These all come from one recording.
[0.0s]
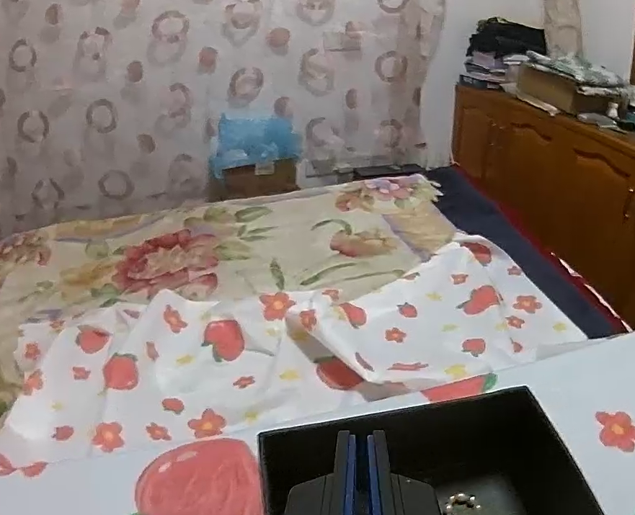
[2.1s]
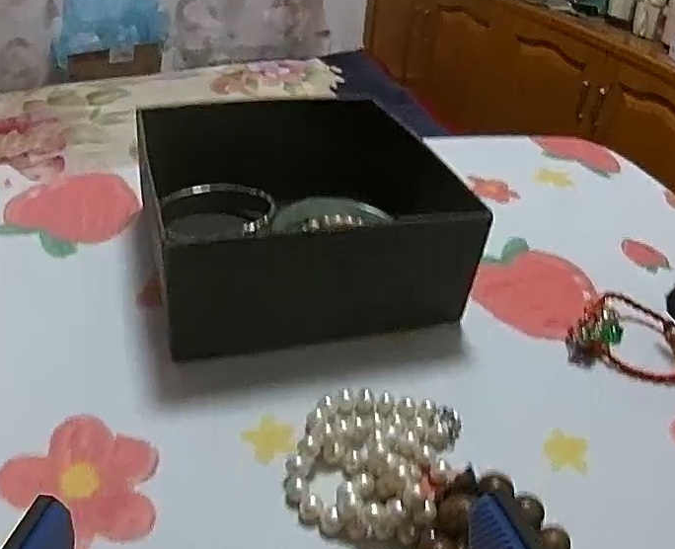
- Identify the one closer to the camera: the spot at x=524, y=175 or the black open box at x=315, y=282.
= black open box at x=315, y=282
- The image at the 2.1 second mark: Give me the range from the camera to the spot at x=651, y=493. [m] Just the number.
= 0.20
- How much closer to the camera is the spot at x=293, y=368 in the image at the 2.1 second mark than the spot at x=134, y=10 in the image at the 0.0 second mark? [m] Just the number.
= 1.28
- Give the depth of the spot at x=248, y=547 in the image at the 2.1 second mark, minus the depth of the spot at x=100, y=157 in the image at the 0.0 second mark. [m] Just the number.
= -1.58
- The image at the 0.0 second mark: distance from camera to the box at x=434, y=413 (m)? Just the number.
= 0.18
